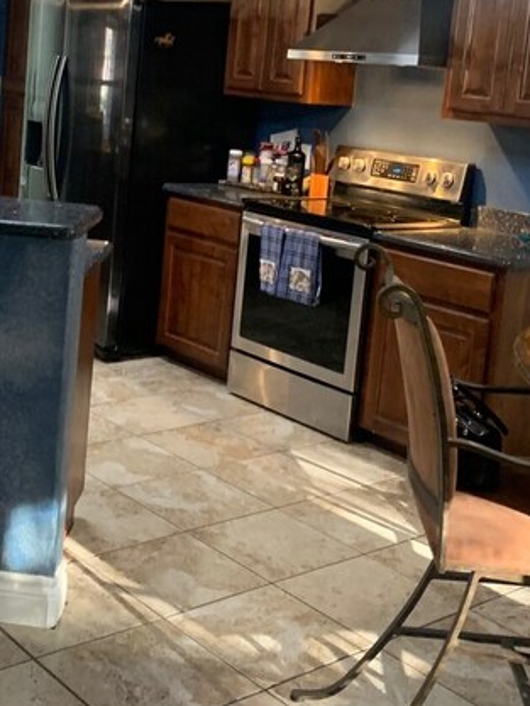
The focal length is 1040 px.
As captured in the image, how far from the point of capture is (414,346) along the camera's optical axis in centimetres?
204

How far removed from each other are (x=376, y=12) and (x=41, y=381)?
2.49 metres

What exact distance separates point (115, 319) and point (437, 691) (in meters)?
2.77

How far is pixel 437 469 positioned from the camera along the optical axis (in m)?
2.05

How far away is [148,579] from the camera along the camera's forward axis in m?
2.93

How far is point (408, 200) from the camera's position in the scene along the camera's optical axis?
4.51m

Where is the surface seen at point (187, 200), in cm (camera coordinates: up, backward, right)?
(71, -478, -36)

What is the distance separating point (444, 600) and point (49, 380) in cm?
128

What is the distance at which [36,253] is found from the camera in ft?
7.95

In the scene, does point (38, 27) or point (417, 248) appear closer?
point (417, 248)

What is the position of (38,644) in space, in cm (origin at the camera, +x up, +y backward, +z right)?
(-69, -255, -54)

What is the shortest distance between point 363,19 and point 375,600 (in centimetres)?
242

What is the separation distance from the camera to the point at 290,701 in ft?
8.04

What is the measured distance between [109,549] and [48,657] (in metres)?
0.60

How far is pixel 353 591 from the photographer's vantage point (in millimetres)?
3004

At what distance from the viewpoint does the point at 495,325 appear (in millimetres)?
3626

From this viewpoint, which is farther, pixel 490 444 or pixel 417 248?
pixel 417 248

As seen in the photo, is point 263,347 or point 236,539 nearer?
point 236,539

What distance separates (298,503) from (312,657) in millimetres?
960

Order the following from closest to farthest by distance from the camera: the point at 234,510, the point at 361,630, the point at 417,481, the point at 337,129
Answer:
the point at 417,481, the point at 361,630, the point at 234,510, the point at 337,129

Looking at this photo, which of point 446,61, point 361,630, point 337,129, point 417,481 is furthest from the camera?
point 337,129

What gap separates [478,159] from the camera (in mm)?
4309

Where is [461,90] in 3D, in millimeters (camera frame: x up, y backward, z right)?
(1010, -3989, 756)
